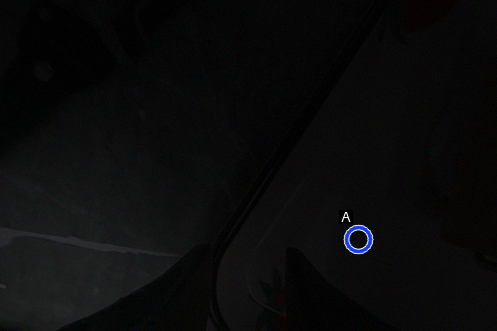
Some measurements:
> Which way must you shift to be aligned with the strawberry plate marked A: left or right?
Right
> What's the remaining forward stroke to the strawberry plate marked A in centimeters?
Around 5.5 centimetres
